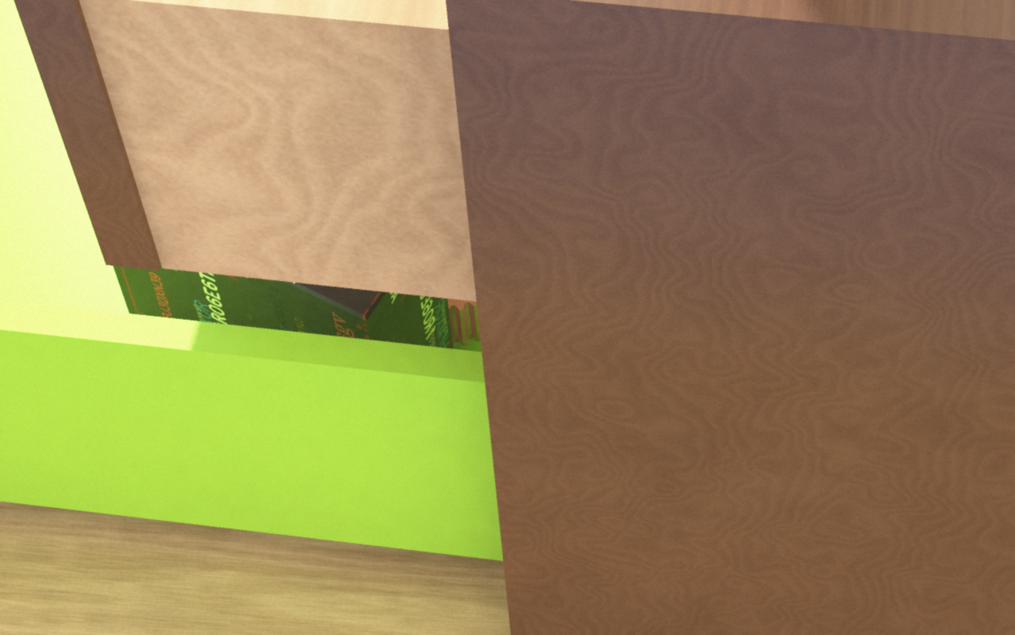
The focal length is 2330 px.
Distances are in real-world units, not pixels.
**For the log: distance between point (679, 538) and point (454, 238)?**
Just about 10.3 cm.

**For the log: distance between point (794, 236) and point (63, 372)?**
Just about 20.8 cm.

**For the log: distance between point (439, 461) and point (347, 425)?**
Just about 2.5 cm.

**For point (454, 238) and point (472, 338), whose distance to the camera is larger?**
Point (472, 338) is further.

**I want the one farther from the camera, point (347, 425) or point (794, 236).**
The more distant is point (347, 425).

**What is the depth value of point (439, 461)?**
I'd say 57.0 cm.

